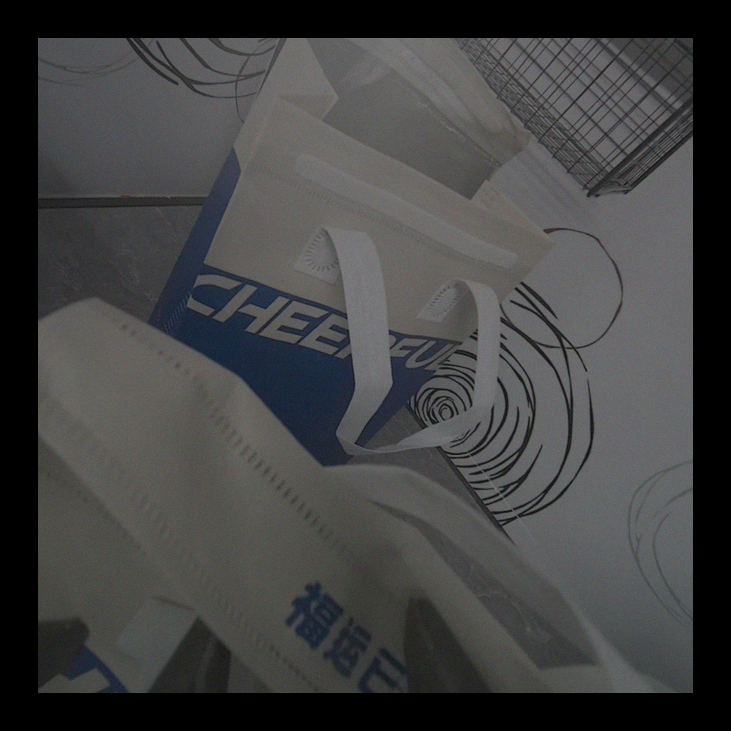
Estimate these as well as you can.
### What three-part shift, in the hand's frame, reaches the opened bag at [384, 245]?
32 millimetres to the right, 35 millimetres up and 175 millimetres forward

